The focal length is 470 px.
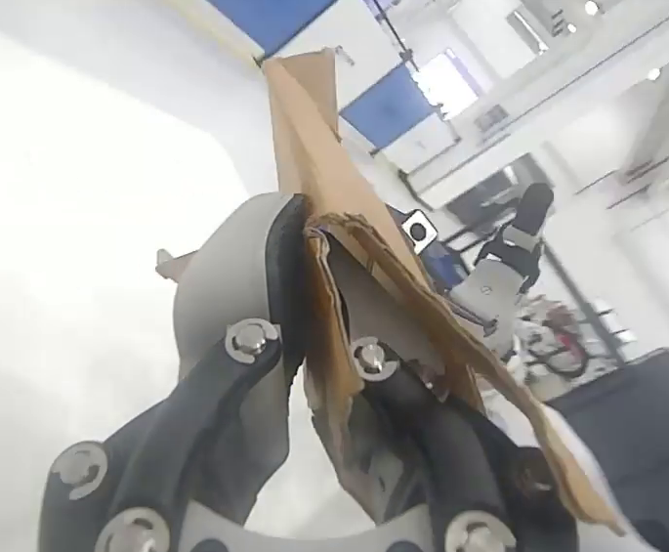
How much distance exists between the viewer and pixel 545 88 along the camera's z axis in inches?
219.57

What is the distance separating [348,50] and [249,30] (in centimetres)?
103.1

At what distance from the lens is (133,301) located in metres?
0.451

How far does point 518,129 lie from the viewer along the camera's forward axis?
576.5 cm

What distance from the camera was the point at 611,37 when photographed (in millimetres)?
5126

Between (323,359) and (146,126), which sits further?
(146,126)

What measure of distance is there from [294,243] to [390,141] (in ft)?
18.740

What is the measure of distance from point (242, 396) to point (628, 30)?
657.0 cm

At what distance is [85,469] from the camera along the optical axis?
0.232ft

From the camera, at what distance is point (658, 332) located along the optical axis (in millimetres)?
6545

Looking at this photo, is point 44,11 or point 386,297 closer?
point 386,297

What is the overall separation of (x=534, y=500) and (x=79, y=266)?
0.432m

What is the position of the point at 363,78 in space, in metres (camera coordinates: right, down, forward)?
(0.298, -1.973, 4.553)

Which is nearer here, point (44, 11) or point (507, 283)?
point (507, 283)

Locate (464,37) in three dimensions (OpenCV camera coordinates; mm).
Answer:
(1868, -3405, 6490)

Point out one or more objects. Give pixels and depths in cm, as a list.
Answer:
- cardboard (327, 321): 10.7 cm

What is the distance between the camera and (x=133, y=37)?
2.381 meters

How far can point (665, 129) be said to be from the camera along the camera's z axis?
21.425 feet
